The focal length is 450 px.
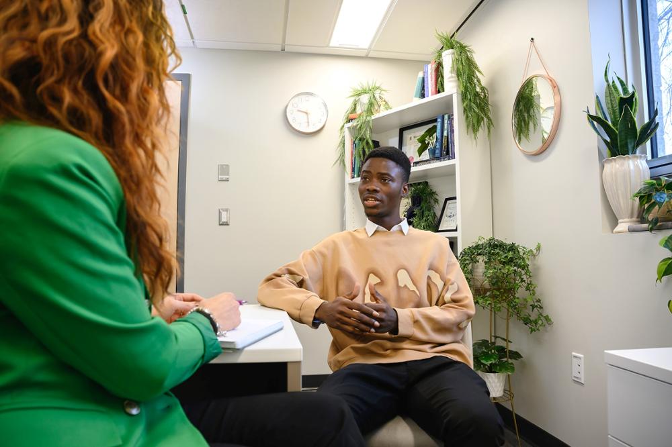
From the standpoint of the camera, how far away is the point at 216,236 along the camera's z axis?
11.2 feet

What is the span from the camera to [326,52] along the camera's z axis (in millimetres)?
3531

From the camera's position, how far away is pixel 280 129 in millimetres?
3543

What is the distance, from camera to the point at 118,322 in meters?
0.55

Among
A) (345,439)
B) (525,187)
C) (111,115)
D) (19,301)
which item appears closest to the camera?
(19,301)

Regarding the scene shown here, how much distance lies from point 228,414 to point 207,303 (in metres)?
0.23

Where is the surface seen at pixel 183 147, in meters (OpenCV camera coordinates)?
(-1.17, -0.58, 3.44)

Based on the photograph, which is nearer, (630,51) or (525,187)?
(630,51)

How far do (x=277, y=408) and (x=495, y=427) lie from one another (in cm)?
69

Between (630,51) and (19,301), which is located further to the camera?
(630,51)

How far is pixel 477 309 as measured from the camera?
9.07 ft

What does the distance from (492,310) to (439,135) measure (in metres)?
1.12

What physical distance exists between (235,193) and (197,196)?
0.94 ft

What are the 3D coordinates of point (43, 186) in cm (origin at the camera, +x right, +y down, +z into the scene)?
(-33, -4, 51)

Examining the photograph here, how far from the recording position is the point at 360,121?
10.5 ft

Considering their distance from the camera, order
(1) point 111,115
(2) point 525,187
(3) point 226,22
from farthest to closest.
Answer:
(3) point 226,22, (2) point 525,187, (1) point 111,115

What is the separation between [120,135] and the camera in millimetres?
635

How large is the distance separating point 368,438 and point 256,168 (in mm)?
2544

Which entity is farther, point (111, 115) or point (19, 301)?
point (111, 115)

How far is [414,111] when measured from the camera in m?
2.99

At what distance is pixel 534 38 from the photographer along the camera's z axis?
240 centimetres

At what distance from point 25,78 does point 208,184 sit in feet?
9.53

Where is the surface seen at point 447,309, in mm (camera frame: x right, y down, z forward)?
(394, 303, 1589)
